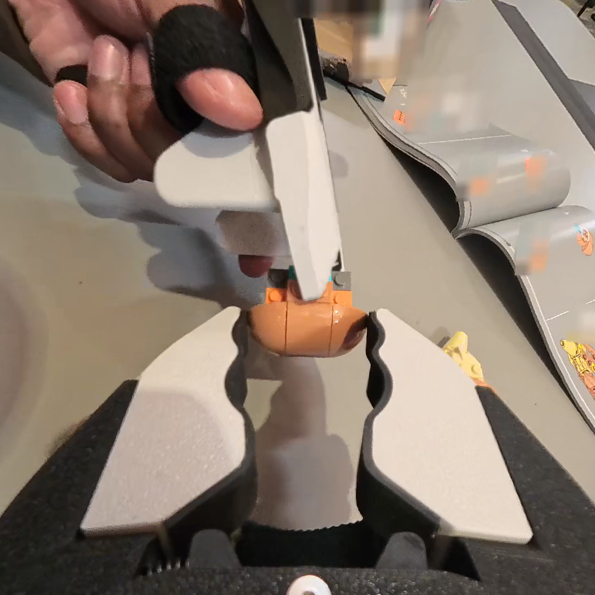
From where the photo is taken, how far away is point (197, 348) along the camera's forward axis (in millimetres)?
104

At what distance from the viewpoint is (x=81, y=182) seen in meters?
0.231

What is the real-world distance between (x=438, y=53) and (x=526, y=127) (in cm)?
13.1

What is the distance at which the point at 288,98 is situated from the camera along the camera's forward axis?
12.1 cm

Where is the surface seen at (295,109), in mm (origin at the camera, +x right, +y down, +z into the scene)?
(0, -55, 120)

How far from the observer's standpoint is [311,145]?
12.1 cm

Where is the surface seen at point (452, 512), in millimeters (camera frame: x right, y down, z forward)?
(27, 37, 61)

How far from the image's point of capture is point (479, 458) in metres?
0.071

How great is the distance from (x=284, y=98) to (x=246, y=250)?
7.4 centimetres

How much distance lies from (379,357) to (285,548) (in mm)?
107

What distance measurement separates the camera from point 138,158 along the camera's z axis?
17.2cm

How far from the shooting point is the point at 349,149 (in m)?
0.315

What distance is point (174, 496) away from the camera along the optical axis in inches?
2.52

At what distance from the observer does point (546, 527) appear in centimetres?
5.8

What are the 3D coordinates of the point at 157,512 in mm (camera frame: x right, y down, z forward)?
(-23, 36, 61)

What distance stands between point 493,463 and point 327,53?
358 millimetres
